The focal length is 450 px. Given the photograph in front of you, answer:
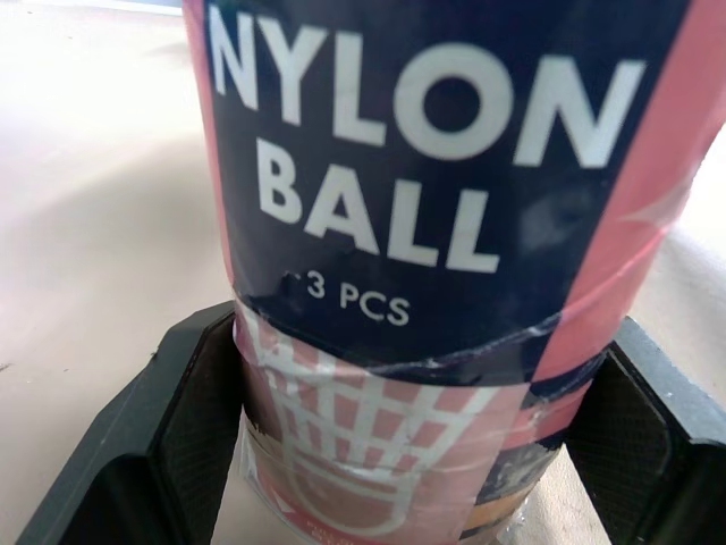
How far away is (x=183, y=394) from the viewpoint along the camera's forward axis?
62mm

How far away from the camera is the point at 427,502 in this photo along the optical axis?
0.064 meters

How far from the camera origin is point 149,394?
2.42 inches

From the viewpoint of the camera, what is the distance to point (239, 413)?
0.084m

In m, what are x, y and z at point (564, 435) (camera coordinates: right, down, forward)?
(0.031, 0.025, 0.069)

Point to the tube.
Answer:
[430,261]

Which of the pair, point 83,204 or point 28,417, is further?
point 83,204

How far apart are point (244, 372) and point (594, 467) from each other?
59 mm

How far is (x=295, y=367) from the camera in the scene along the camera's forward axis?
59 millimetres

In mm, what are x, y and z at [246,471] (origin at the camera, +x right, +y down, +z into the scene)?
(-23, 39, 86)

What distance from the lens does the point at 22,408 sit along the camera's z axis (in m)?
0.094

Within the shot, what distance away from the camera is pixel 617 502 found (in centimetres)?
6.7

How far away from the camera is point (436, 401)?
0.180ft

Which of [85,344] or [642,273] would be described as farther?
[85,344]

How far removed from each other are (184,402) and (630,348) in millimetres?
66

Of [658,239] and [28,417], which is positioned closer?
[658,239]

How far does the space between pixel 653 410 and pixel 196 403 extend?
64mm

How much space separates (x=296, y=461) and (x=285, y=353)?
0.020 metres
